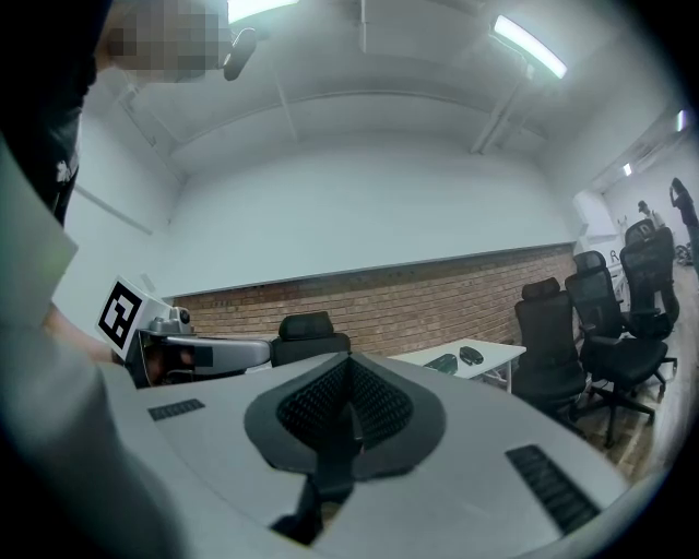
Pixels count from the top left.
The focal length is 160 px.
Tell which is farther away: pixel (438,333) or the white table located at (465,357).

pixel (438,333)

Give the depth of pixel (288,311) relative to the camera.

about 1241 millimetres

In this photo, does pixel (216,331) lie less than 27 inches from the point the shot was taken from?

no

